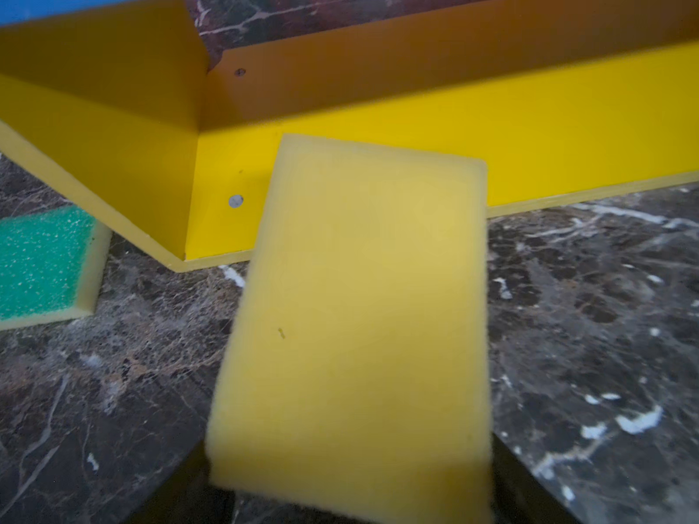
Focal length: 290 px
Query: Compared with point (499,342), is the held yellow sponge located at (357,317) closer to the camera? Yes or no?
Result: Yes
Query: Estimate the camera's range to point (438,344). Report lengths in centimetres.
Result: 7.7 cm
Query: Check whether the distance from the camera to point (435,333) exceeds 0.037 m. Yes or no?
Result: Yes
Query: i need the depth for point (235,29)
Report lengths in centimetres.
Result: 30.0 cm
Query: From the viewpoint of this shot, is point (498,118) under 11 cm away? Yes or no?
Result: No
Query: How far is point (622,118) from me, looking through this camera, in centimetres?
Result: 19.5 cm
